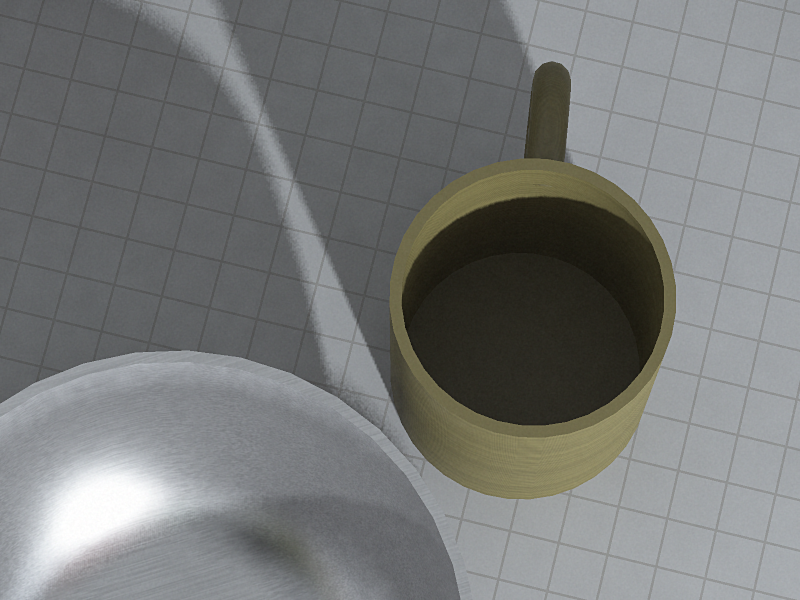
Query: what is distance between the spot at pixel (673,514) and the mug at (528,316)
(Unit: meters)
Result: 0.067 m.
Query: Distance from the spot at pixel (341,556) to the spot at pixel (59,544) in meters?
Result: 0.076 m.
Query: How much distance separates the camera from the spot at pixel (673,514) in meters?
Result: 0.889 m.
